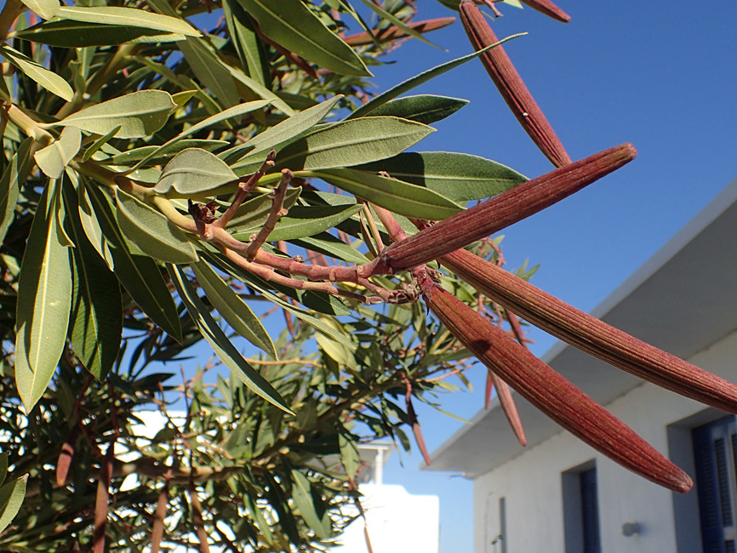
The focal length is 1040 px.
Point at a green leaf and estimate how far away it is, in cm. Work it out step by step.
Pixel: (41, 302)
Endpoints: (29, 411), (54, 179)
Size in pixels = sqrt((54 - 29)^2 + (411 - 179)^2) = 233 px
Real size ≈ 11.3 cm
Depth = focal length * real size / size in pixels = 1040 * 11.3 / 233 = 50.4 cm
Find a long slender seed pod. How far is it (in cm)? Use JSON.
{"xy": [611, 340], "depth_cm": 31.5}
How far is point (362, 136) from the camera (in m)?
0.45
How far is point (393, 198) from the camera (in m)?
0.44
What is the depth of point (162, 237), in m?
0.42
